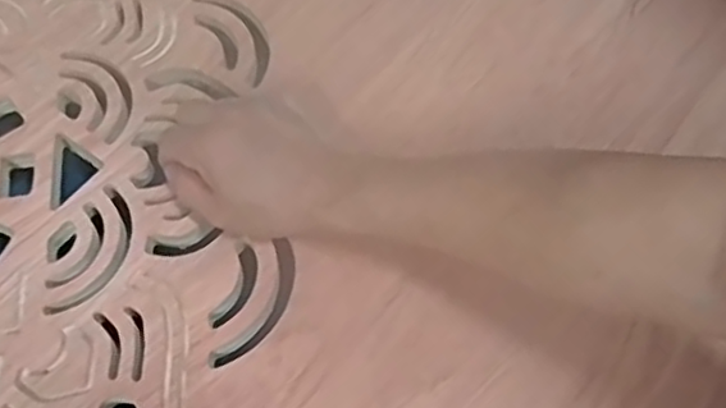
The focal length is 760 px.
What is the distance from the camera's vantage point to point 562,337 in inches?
18.60

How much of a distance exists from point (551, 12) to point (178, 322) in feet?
1.211

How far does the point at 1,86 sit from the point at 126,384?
254 millimetres

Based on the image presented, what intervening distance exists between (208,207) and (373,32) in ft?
0.683

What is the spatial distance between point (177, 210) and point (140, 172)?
1.68 inches

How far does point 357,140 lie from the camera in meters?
0.542

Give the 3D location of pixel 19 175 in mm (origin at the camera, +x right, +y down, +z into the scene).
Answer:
(-242, -20, 542)

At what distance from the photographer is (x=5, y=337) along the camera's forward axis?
0.471 meters

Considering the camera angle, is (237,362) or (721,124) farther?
(721,124)

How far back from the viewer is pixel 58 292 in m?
0.486

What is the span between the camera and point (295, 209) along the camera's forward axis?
1.534ft

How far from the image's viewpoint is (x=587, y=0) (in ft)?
1.992

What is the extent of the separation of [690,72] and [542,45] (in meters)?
0.114

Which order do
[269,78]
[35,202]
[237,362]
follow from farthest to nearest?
[269,78] → [35,202] → [237,362]

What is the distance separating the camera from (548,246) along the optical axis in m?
0.380

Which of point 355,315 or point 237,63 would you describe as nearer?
point 355,315

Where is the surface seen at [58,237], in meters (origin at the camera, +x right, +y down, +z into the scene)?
(-0.199, 0.022, 0.503)

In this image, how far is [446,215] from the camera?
0.413 metres

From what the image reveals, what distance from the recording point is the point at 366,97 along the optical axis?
0.565 meters

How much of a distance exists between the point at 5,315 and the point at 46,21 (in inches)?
9.60

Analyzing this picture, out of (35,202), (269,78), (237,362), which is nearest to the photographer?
(237,362)

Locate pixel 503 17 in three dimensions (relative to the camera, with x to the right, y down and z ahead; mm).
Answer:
(112, -149, 604)

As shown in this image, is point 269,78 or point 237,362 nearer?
point 237,362
